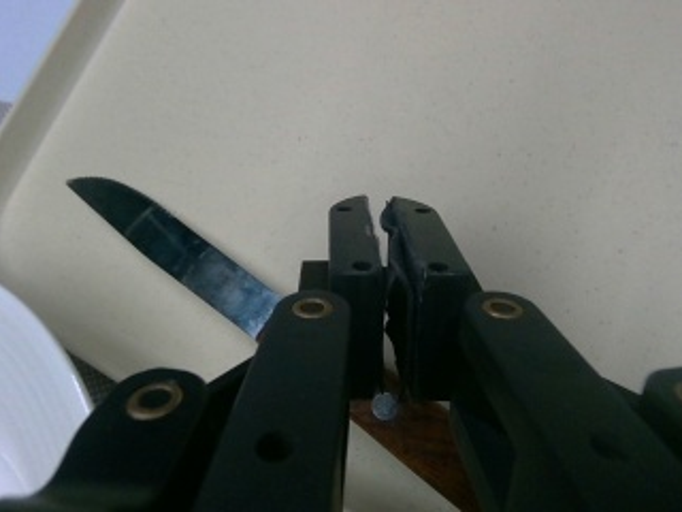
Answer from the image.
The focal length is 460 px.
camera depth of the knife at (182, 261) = 14.1 cm
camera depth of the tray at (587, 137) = 11.5 cm
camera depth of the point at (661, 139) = 10.9 cm
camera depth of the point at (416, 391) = 8.6 cm
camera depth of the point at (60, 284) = 15.6 cm
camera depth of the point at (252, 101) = 15.5 cm
